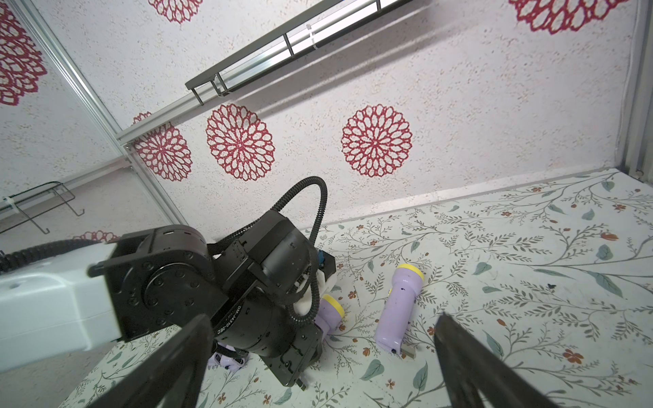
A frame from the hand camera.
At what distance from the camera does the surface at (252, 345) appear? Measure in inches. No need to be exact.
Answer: Estimated at 9 in.
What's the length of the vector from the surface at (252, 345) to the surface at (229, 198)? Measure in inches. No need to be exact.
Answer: About 23 in apart.
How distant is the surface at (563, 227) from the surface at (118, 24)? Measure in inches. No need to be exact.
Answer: Roughly 40 in in a straight line.
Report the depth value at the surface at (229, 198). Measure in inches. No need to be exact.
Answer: Its depth is about 29 in.
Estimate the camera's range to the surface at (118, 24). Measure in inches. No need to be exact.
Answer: The surface at (118, 24) sits about 22 in away.
